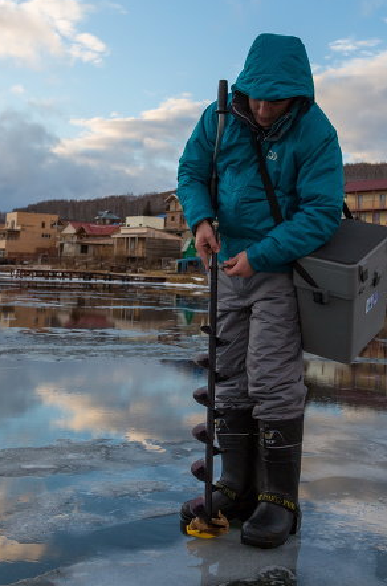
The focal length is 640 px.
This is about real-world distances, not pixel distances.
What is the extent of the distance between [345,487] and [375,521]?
390mm

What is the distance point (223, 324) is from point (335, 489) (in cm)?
87

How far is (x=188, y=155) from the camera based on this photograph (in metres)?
2.74

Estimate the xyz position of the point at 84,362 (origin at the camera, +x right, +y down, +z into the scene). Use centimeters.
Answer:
(-100, 62, 592)

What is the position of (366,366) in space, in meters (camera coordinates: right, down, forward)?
(1.77, 0.74, 6.67)

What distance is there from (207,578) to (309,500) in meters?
0.84

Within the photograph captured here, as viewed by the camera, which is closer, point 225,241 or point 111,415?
point 225,241

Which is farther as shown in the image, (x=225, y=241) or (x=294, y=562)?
(x=225, y=241)

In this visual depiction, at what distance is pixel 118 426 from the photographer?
3759mm

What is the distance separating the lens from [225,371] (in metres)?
2.69

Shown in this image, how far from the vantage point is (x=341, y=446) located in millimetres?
3537

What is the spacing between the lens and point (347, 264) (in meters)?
2.34

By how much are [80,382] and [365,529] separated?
9.73 feet

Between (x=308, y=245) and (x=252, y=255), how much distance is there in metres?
0.21

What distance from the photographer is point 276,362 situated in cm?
249

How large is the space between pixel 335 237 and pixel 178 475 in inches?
50.6

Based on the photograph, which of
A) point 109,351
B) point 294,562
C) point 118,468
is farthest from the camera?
point 109,351

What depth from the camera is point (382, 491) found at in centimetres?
284

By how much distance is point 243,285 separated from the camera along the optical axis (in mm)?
2602

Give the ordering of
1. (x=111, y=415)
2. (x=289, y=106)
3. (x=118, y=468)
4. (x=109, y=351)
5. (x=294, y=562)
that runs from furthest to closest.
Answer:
1. (x=109, y=351)
2. (x=111, y=415)
3. (x=118, y=468)
4. (x=289, y=106)
5. (x=294, y=562)

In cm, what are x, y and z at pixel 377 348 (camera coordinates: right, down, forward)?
(237, 69, 838)

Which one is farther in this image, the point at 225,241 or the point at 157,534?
the point at 225,241

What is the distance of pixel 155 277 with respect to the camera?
132 feet
